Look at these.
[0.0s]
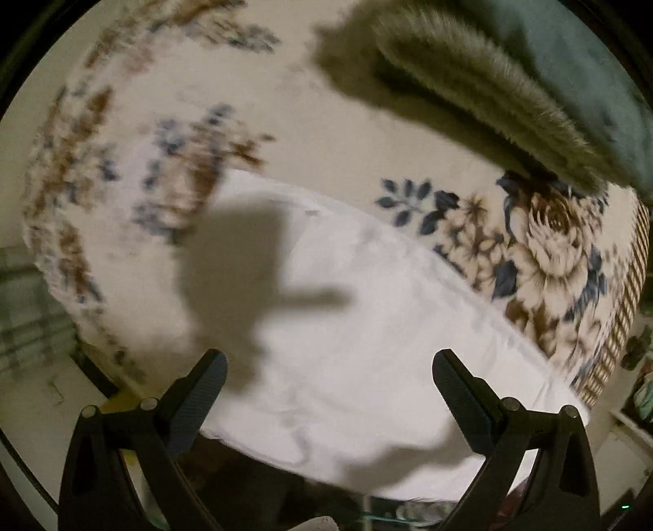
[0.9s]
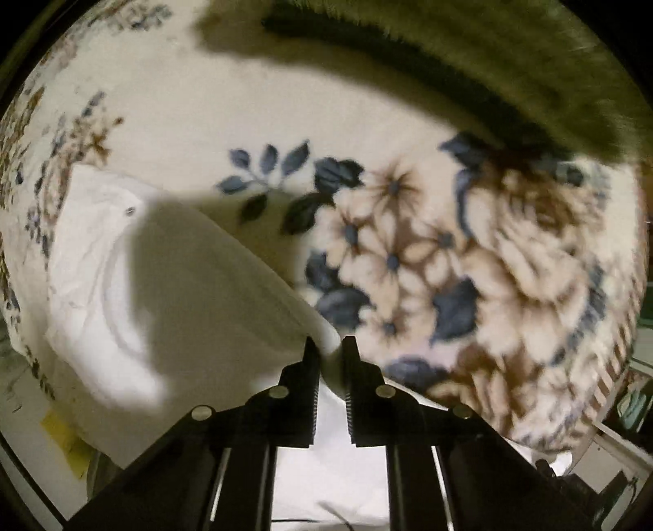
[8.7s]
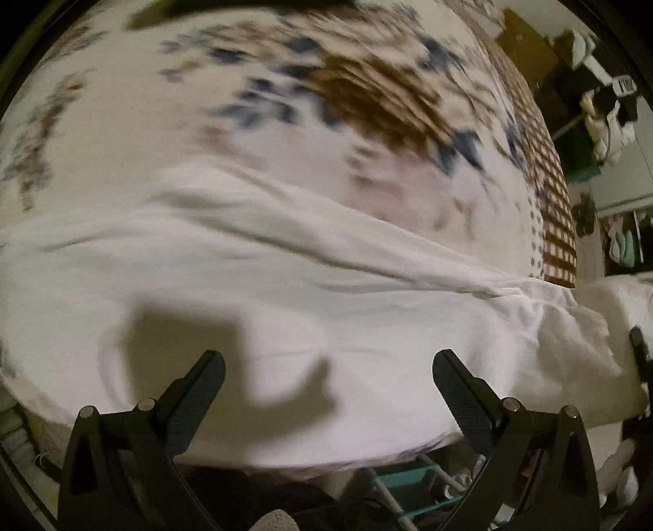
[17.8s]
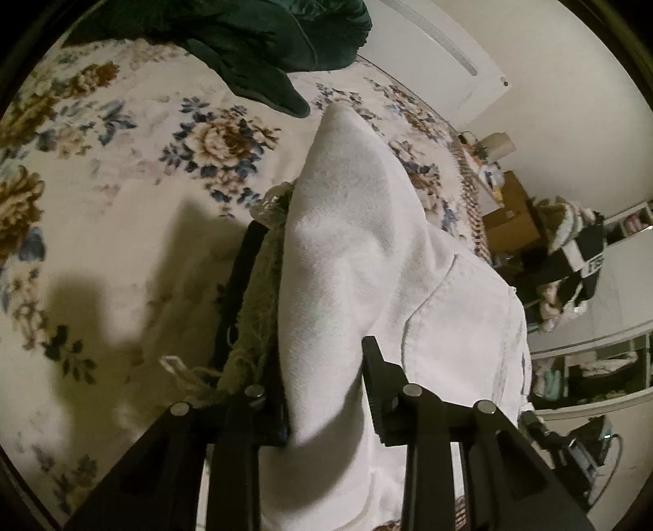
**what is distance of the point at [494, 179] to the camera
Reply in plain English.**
Roughly 1272 mm.

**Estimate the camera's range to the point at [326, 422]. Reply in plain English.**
Maybe 86 mm.

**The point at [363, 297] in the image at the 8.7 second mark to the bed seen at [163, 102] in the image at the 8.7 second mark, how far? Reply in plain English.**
approx 217 mm

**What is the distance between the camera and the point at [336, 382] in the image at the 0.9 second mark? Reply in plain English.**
Close to 98 mm.

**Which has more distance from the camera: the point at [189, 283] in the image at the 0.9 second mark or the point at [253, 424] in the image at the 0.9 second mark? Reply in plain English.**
Probably the point at [189, 283] in the image at the 0.9 second mark.

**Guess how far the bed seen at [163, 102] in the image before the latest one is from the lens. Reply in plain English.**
That's 130 mm.

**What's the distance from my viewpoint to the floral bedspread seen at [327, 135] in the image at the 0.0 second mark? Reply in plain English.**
It's roughly 200 mm from the lens.

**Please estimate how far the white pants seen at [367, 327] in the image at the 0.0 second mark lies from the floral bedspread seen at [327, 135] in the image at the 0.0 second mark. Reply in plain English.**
About 178 mm.

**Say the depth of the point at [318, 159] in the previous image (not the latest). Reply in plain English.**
Somewhere near 156 mm.

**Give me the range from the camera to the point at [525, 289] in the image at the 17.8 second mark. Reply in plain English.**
I'd estimate 1433 mm.

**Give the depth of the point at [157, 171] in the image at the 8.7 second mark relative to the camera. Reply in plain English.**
About 132 mm from the camera.

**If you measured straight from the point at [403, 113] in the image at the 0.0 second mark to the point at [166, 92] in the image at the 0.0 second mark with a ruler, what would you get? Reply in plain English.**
287 mm

